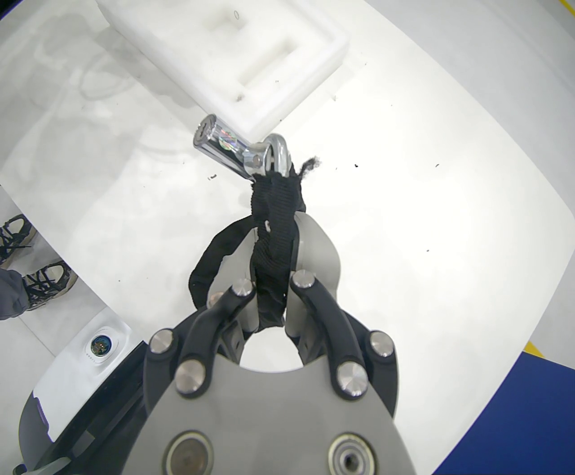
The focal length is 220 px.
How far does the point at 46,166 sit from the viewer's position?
0.889 feet

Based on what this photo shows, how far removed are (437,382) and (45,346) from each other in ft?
4.281

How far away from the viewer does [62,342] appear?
2.661ft

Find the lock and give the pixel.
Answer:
(223,145)

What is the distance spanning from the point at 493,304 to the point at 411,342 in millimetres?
148

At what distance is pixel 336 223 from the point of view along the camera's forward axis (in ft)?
0.957

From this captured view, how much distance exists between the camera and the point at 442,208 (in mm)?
304

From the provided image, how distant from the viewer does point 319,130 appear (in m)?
0.301

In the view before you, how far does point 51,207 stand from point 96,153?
9.1 cm

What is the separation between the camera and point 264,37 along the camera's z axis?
0.272m

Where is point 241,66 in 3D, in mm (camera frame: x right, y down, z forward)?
(-48, -205, 266)

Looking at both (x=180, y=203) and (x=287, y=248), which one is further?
(x=180, y=203)

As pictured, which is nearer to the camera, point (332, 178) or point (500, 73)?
point (332, 178)

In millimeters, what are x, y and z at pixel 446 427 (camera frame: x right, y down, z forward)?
(244, 287, 278)

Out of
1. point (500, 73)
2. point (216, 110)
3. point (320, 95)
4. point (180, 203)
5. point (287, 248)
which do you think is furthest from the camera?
point (500, 73)

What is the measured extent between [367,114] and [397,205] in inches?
5.49

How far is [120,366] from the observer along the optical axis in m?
0.503

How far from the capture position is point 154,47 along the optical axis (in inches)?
9.98
